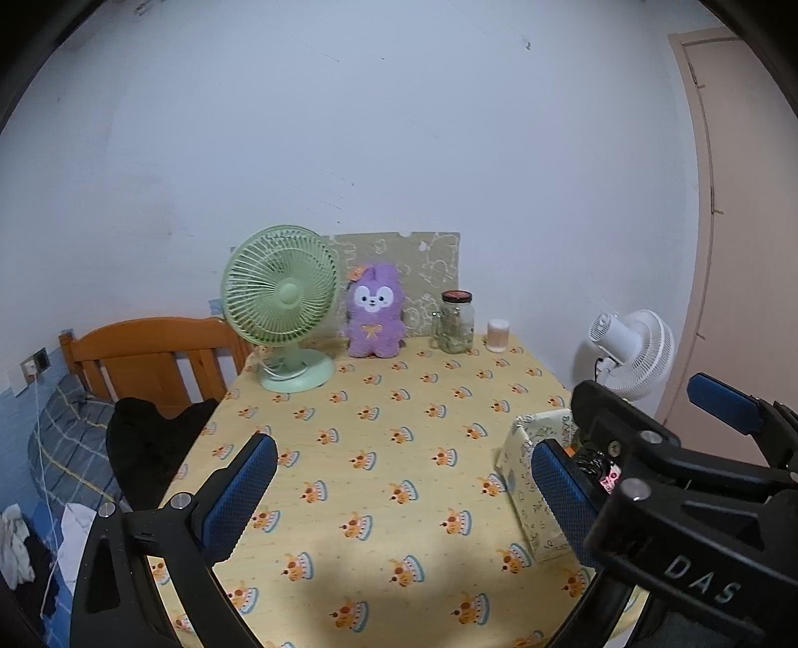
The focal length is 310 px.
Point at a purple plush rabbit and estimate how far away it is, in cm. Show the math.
Position in the image: (375, 298)
Edge pixels: (375, 264), (376, 355)
Size in pixels = sqrt((376 - 375)^2 + (355 - 264)^2) = 91 px
True size: about 22.0 cm
Depth = focal length * true size / size in pixels = 310 * 22.0 / 91 = 74.9 cm
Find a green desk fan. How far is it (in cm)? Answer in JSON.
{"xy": [281, 275], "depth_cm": 46.5}
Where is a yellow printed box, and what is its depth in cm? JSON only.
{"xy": [524, 493], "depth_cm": 29.1}
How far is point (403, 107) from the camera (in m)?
0.582
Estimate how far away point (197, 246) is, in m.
0.655
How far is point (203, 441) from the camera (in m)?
0.432
